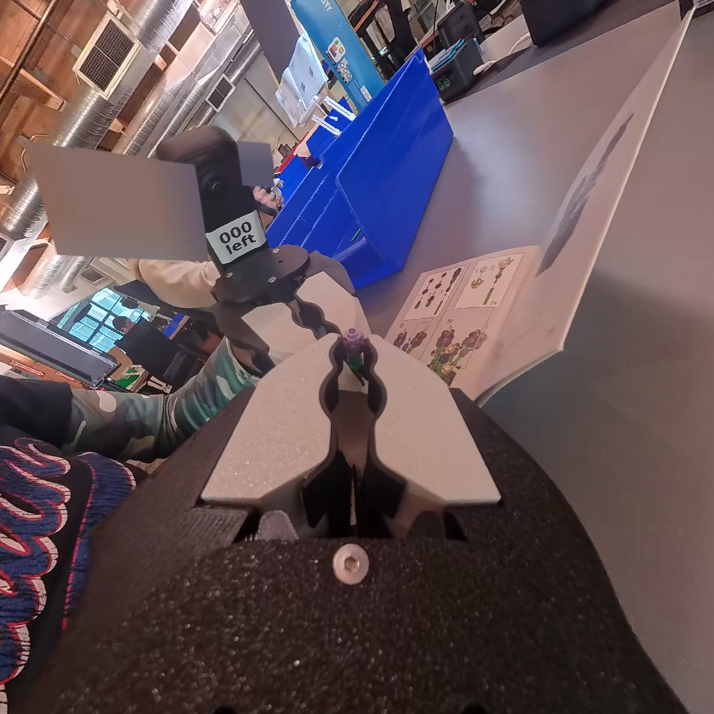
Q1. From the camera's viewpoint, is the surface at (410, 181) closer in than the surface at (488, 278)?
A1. no

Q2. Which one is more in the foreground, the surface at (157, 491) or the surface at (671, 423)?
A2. the surface at (157, 491)

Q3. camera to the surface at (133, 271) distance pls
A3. 971 millimeters

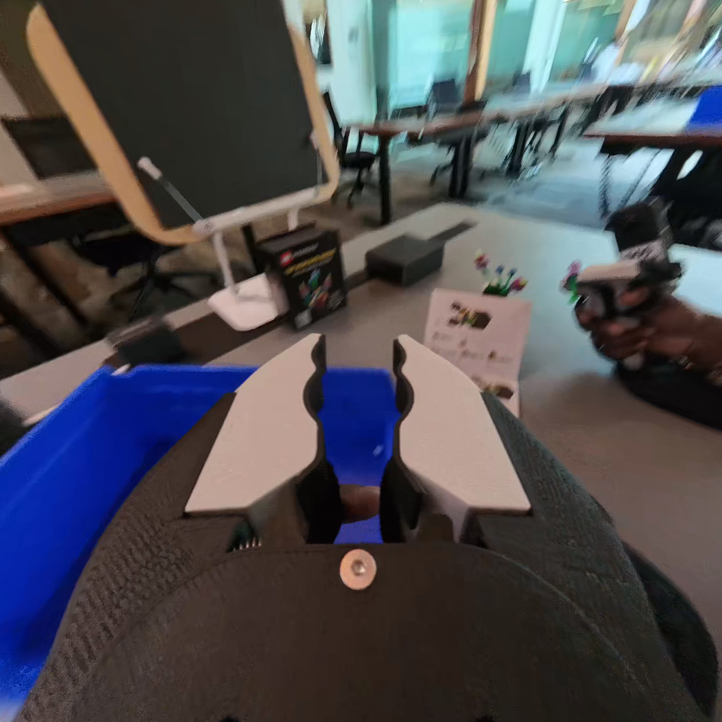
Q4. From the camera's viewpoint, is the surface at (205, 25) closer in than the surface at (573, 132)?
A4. yes

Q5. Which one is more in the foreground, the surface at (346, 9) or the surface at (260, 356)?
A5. the surface at (260, 356)

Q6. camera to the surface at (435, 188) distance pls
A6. 3555 millimeters

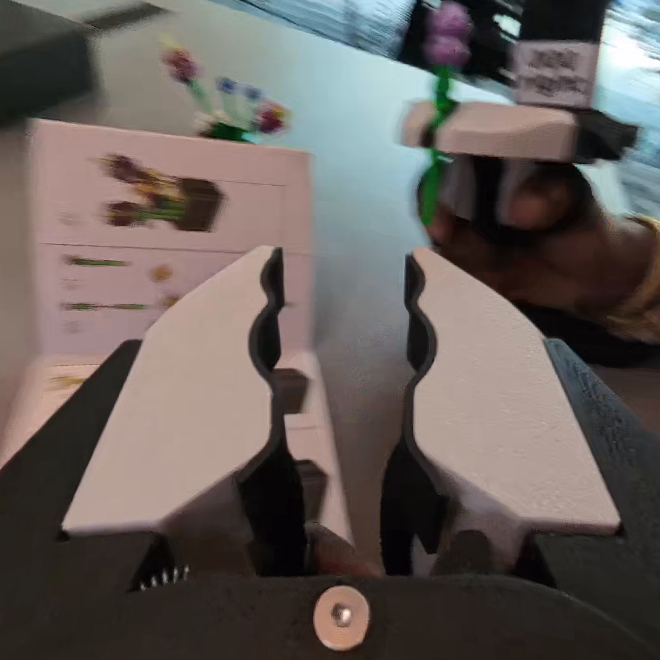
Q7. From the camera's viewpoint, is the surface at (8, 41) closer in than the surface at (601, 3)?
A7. no

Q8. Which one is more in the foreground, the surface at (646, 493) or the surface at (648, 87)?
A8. the surface at (646, 493)

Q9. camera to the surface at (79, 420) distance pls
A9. 80 millimeters

